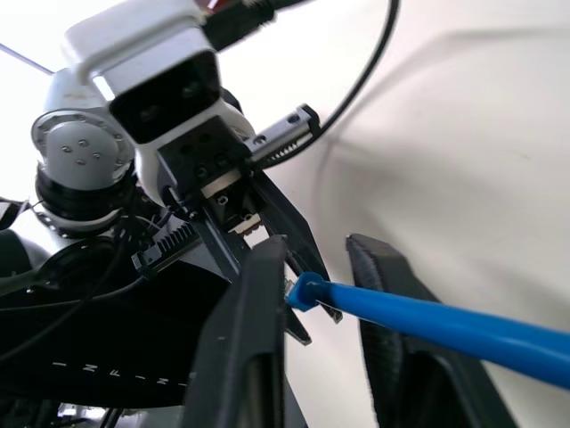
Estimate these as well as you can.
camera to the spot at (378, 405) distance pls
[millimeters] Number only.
71
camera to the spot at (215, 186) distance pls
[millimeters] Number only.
151
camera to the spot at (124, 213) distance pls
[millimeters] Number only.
281
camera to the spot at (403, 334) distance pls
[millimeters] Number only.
61
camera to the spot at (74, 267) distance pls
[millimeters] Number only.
282
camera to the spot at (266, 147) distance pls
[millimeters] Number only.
156
